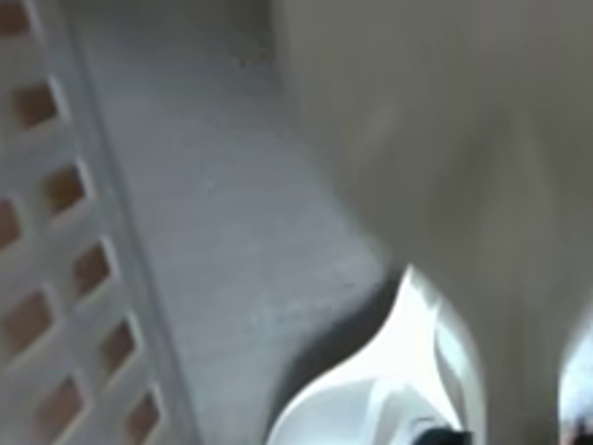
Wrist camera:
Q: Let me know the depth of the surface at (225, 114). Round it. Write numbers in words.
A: Sixteen centimetres
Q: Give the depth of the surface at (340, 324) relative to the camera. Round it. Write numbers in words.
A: Sixteen centimetres
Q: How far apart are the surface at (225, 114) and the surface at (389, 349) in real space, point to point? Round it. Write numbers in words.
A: Five centimetres
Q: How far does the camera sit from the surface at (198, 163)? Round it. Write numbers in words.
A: Sixteen centimetres
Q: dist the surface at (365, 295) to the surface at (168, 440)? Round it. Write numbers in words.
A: Four centimetres
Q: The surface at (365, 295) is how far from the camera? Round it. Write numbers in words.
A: Sixteen centimetres
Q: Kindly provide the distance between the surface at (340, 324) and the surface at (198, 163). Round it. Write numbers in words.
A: Four centimetres
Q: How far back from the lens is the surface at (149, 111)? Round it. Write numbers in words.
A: Sixteen centimetres
